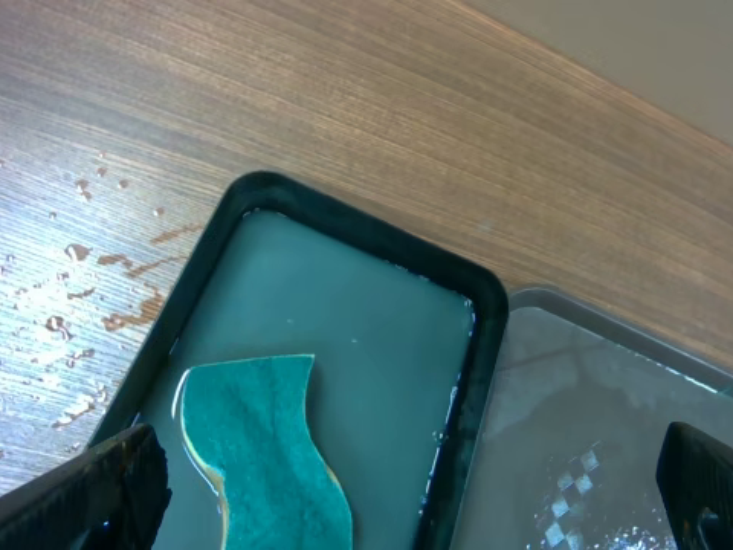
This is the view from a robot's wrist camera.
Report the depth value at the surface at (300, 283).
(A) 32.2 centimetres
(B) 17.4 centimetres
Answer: A
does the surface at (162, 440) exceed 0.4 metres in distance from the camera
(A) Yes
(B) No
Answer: B
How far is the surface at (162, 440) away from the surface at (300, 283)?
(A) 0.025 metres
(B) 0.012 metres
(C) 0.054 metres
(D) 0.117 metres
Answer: D
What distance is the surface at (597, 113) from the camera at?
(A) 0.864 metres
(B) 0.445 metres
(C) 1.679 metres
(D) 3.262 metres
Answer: B
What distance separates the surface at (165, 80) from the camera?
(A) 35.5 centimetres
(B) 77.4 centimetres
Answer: A
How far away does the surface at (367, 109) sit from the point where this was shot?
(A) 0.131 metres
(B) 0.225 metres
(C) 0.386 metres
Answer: C
